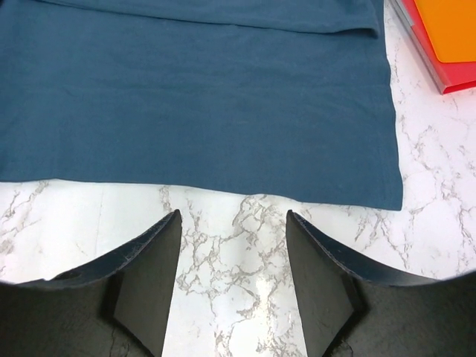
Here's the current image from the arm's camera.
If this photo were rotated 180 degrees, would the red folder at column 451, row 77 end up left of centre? Yes.
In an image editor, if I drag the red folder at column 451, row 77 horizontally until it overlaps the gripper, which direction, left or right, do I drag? Left.
